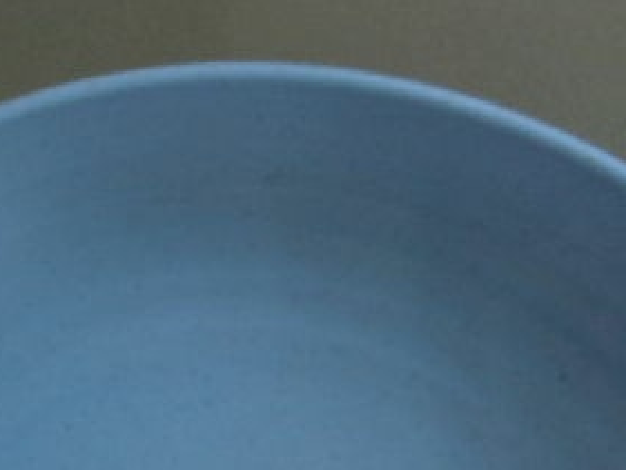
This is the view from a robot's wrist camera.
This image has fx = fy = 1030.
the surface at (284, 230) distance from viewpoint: 17.5 cm
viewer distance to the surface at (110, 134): 16.0 cm
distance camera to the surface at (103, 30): 19.0 cm
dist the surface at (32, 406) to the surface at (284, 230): 5.5 cm
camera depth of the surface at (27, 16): 19.1 cm
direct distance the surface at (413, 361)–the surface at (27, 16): 9.5 cm
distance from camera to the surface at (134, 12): 19.0 cm
